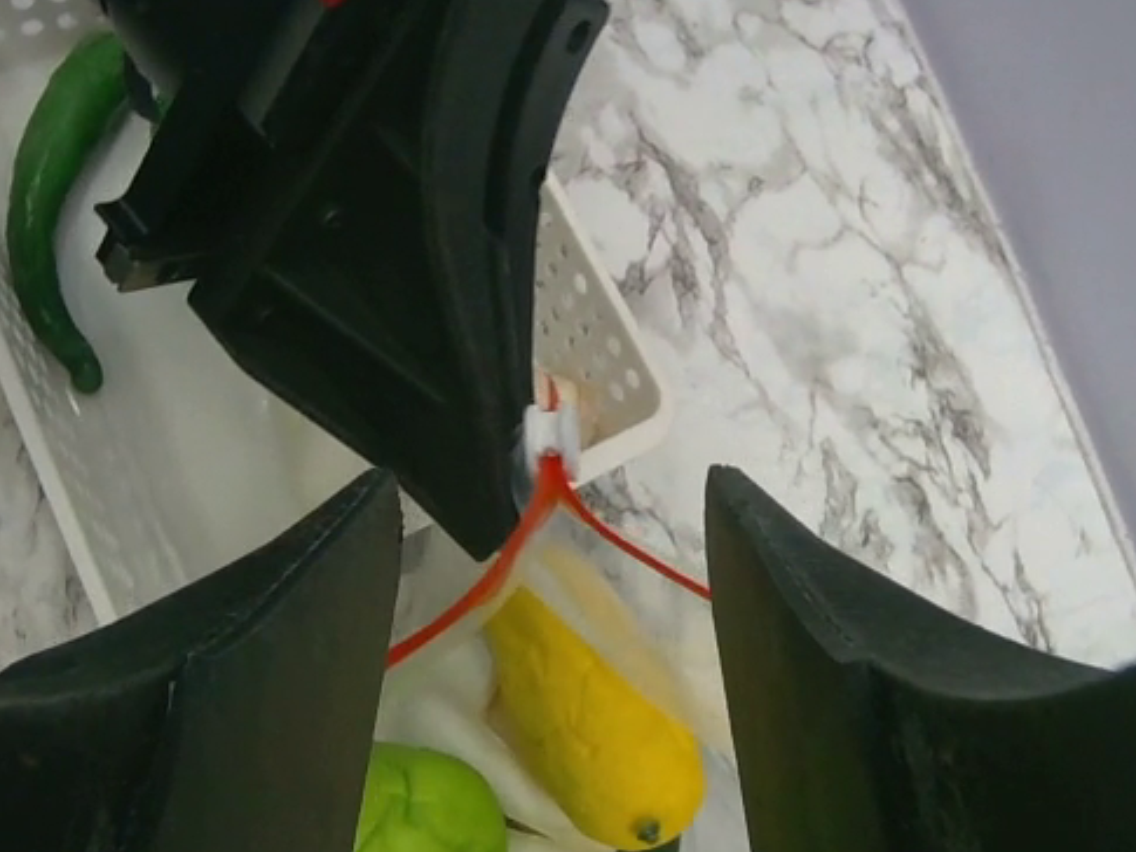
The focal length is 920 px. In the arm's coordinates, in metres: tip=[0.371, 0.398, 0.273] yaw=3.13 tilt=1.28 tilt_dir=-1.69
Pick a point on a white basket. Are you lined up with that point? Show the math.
White basket: at (172, 469)
Going straight down, the gripper lands at: (470, 556)
Offset right in the picture ≈ -0.082 m
Offset up in the picture ≈ 0.066 m
Picture right, in the arm's axes = (cos(yaw), sin(yaw)) = (cos(3.13), sin(3.13)) = (-1.000, 0.012)
Picture up, in the arm's axes = (-sin(yaw), cos(yaw)) = (-0.012, -1.000)
Move = offset right · picture right + offset up · picture up = -0.082 · (-1.000, 0.012) + 0.066 · (-0.012, -1.000) = (0.081, -0.067) m
New position = tip + move = (0.371, 0.398) + (0.081, -0.067) = (0.452, 0.331) m
Distance to move = √(0.081² + (-0.067)²) = 0.105 m
Lined up (within 0.02 m)? 0.105 ≥ 0.02, so no
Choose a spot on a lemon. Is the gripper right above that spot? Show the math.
Lemon: at (619, 766)
Going straight down, the gripper lands at: (470, 556)
Offset right in the picture ≈ 0.062 m
Offset up in the picture ≈ -0.044 m
Picture right, in the arm's axes = (cos(yaw), sin(yaw)) = (cos(3.13), sin(3.13)) = (-1.000, 0.012)
Picture up, in the arm's axes = (-sin(yaw), cos(yaw)) = (-0.012, -1.000)
Move = offset right · picture right + offset up · picture up = 0.062 · (-1.000, 0.012) + (-0.044) · (-0.012, -1.000) = (-0.061, 0.045) m
New position = tip + move = (0.371, 0.398) + (-0.061, 0.045) = (0.310, 0.443) m
Distance to move = √((-0.061)² + 0.045²) = 0.076 m
Lined up (within 0.02 m)? 0.076 ≥ 0.02, so no
